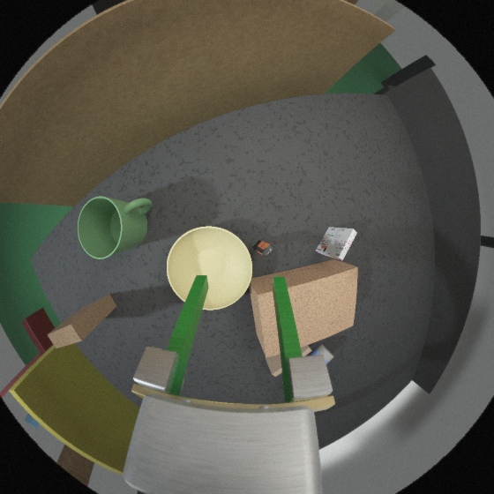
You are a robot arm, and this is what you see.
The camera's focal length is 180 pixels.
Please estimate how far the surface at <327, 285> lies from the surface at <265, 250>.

0.107 metres

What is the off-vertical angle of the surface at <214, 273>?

90°

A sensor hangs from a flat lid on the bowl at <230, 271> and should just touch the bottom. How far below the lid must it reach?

0.031 metres

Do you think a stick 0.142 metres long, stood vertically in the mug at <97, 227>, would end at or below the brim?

No

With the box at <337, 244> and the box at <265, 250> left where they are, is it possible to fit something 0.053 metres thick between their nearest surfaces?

Yes

